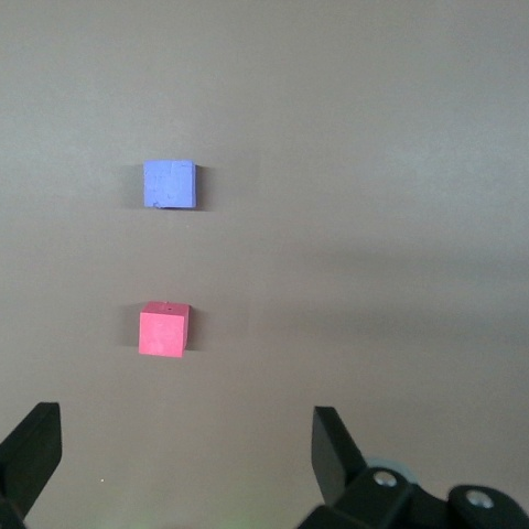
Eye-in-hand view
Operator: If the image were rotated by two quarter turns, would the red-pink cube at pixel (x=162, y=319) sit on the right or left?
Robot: Right
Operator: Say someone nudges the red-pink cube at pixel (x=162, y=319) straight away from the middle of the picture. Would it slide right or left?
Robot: Left
